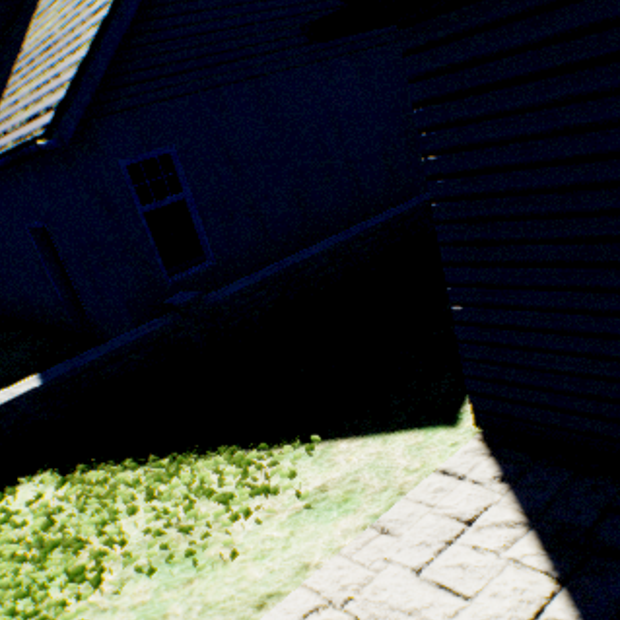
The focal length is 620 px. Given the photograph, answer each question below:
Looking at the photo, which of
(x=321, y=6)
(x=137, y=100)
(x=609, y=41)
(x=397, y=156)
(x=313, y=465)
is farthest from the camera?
(x=397, y=156)

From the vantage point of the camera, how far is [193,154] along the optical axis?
11.2 metres

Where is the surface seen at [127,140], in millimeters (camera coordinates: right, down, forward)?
(-2840, -2545, 10466)

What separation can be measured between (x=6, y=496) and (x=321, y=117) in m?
9.12

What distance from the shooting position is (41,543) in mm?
5566

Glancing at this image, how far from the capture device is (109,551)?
16.8ft

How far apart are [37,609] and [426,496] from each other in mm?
3151

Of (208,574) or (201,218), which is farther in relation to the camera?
(201,218)

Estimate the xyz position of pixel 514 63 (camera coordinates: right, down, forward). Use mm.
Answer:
(1246, -1454, 3992)

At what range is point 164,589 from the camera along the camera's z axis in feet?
14.7

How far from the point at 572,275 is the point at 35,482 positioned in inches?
235

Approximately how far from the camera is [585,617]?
3206 millimetres

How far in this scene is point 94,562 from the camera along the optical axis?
5.10 meters

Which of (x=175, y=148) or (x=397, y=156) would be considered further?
(x=397, y=156)

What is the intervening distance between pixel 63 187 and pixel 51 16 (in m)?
5.04

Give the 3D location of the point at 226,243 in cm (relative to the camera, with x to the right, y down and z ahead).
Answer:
(-148, -110, 1165)

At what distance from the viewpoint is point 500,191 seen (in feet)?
14.4

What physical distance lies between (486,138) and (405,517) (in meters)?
2.73

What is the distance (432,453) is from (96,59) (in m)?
7.71

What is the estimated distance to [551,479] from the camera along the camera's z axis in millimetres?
4437

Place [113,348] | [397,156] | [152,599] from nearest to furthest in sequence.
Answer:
[152,599] → [113,348] → [397,156]

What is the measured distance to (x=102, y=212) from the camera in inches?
403

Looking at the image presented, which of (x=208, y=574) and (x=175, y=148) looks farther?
(x=175, y=148)
